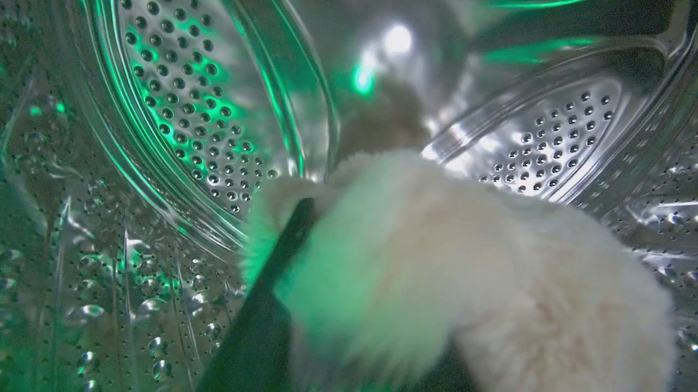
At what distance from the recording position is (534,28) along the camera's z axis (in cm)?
21.6

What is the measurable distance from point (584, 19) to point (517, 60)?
5.8cm

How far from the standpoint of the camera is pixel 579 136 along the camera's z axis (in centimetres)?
26.3

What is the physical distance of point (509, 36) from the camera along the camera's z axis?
21.9 cm

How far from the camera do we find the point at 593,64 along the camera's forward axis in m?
0.235

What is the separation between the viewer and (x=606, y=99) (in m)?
0.247

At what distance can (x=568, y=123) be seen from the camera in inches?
10.33

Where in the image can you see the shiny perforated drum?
(185, 98)

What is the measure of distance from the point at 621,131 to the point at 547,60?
0.104 meters

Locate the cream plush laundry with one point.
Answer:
(437, 261)

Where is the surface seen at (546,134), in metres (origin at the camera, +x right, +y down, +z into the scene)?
(0.207, -0.056, 0.267)

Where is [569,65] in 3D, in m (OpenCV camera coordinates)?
(0.210, -0.116, 0.239)

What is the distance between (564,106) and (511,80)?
67mm

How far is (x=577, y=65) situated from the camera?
238mm

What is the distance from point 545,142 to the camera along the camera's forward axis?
0.885ft
